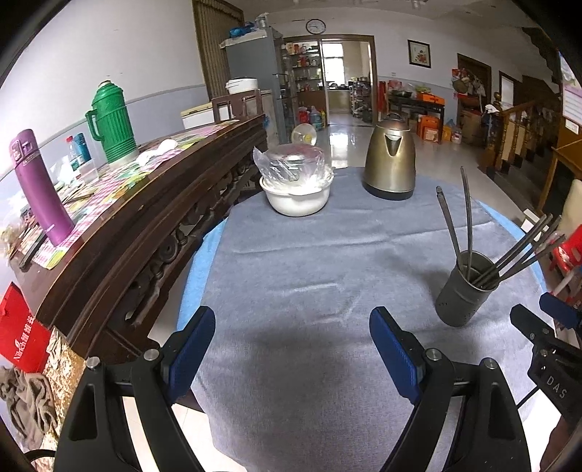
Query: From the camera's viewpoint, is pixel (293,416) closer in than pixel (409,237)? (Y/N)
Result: Y
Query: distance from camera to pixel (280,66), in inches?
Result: 90.1
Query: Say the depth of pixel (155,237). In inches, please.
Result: 14.6
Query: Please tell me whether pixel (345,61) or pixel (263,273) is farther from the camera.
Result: pixel (345,61)
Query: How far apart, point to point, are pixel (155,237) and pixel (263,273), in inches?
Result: 8.7
